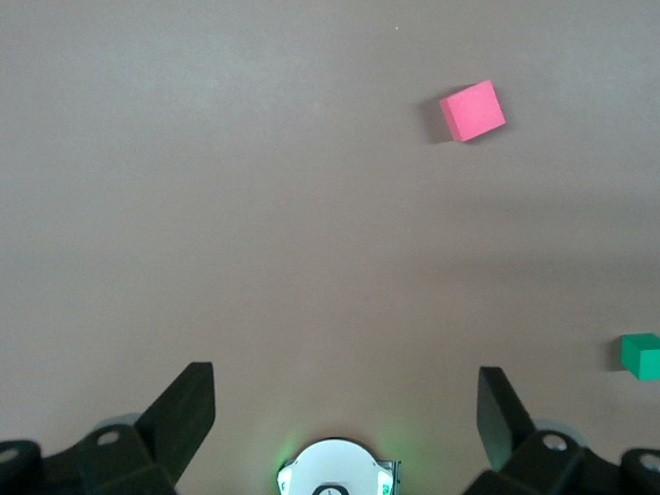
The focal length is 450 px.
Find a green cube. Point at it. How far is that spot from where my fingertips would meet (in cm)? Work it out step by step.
Where the fingertips would meet: at (346, 391), depth: about 16.4 cm
Green cube: at (647, 355), depth: about 64.8 cm
Ahead = object depth - fingertip depth = 64.8 - 16.4 = 48.4 cm
Right of the fingertips: about 40.7 cm
Down from the fingertips: about 13.2 cm
Total distance = sqrt(ahead^2 + right^2 + down^2) = sqrt(48.4^2 + 40.7^2 + 13.2^2) = 64.6 cm
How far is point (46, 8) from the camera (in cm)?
59.3
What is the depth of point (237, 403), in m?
0.714
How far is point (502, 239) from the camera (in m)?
0.664
